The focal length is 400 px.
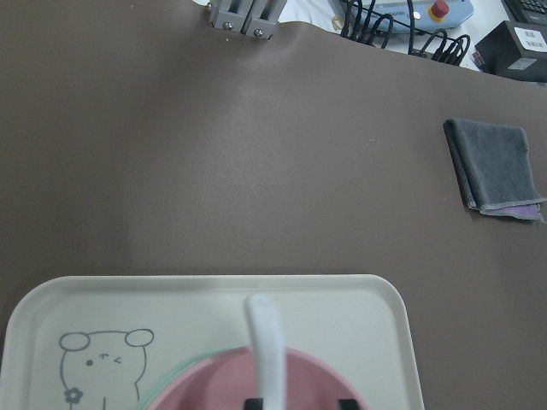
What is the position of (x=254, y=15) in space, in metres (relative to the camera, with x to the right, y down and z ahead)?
(-0.019, -0.189, 0.392)

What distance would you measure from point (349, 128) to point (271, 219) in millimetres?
147

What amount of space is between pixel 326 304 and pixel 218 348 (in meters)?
0.100

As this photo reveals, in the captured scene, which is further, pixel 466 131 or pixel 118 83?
pixel 466 131

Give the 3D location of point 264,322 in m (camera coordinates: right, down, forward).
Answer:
(-0.007, 0.088, 0.305)

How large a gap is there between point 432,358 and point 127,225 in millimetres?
294

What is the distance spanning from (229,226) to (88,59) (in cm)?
18.9

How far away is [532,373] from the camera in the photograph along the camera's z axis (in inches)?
15.89

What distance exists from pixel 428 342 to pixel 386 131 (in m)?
0.226

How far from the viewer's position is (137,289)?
289mm

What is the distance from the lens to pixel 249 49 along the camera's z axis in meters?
0.410

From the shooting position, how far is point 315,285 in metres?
0.344

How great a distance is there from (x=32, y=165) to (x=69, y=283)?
0.313 ft

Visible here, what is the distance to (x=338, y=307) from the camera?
34.6 cm

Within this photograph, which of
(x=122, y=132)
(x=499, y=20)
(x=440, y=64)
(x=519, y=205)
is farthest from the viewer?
(x=499, y=20)

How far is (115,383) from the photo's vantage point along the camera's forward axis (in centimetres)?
26.5

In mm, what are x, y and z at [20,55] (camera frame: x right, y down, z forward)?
(-205, -123, 320)

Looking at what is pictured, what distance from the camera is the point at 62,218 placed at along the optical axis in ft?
0.950

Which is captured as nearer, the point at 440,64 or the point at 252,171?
the point at 252,171

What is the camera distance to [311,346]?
32.5 centimetres

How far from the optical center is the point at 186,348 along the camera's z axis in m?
0.289

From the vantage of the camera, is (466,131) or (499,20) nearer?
(466,131)

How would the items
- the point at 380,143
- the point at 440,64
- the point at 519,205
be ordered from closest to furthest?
the point at 380,143, the point at 519,205, the point at 440,64
